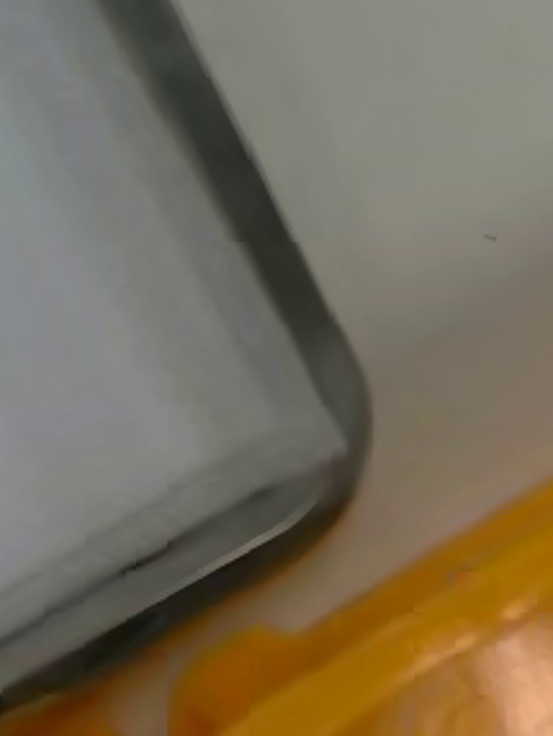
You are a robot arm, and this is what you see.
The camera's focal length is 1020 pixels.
How much distance separates the camera from point (x=425, y=52)?
Answer: 29.2 cm.
What is the direct line distance between point (x=3, y=626) and point (x=459, y=706)?
Answer: 13.6 cm.
So how far away from us is point (x=119, y=124) in this picture?
Answer: 27.4 cm.
Using depth, how far is point (x=119, y=124) from point (x=425, y=52)?
Answer: 9.0 cm.
What's the z-distance of point (x=459, y=706) from the camera?
Answer: 30.4 cm.
What's the distance between point (x=70, y=425) and point (x=307, y=55)?
Answer: 12.0 cm.
